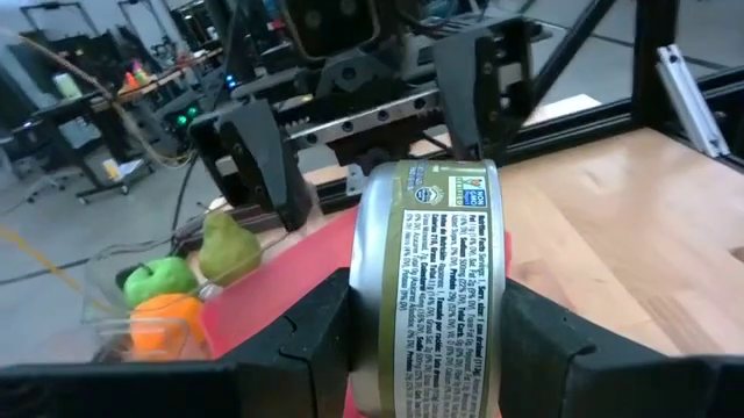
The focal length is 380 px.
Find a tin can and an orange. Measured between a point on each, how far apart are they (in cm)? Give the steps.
Tin can: pixel (427, 276), depth ~ 8.9 cm
Orange: pixel (166, 332), depth ~ 31.5 cm
Gap across the image ~ 20.7 cm
Depth gap = 31.5 - 8.9 = 22.6 cm
Straight-line distance = sqrt(gap across the image**2 + depth gap**2) = sqrt(20.7**2 + 22.6**2) = 30.6 cm
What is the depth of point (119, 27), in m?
4.375
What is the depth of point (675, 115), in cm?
49.5
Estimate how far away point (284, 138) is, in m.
0.182
